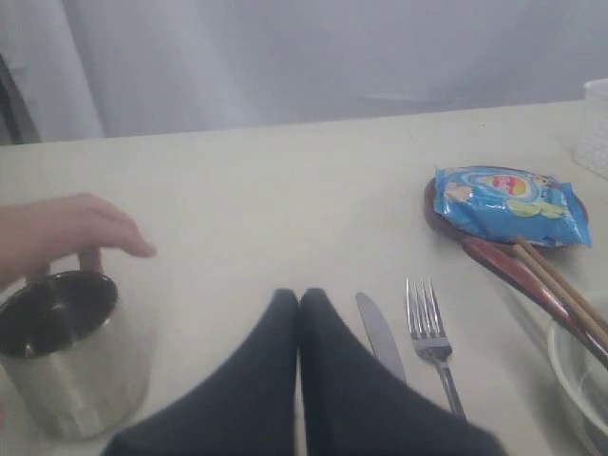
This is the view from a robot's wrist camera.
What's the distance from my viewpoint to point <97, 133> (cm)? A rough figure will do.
81 centimeters
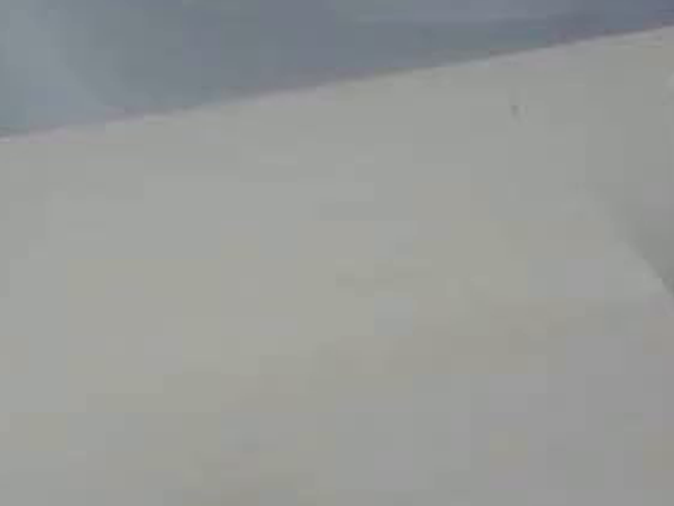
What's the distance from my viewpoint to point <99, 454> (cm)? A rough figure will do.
41 centimeters
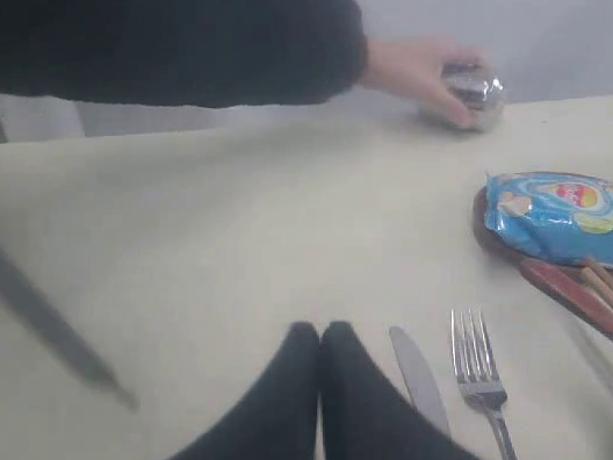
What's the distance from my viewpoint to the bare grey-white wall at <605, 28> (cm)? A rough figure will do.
80 centimeters
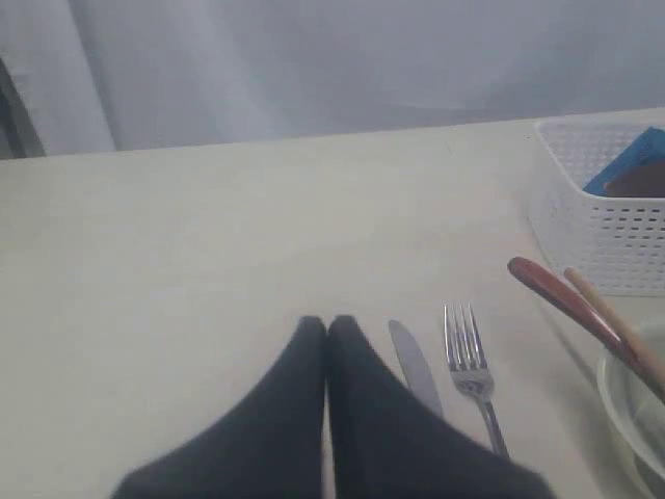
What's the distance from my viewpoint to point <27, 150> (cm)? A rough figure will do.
79 centimeters
